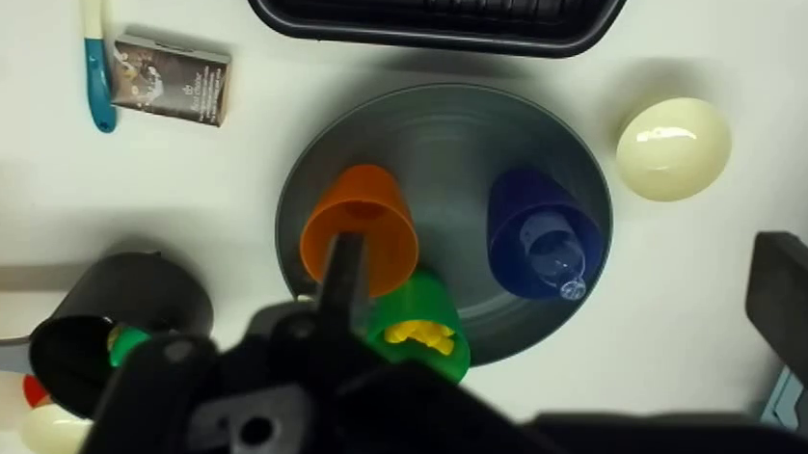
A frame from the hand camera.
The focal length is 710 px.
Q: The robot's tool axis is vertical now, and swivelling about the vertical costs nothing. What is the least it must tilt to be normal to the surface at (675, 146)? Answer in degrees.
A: 8°
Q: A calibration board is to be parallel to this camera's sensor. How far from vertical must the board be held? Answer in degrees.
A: 57°
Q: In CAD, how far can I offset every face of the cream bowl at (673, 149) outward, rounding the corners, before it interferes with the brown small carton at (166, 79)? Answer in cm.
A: 27.7 cm
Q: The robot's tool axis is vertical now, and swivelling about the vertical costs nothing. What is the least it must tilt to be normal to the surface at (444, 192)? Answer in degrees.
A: 3°
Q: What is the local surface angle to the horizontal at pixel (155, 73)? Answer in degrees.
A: 1°
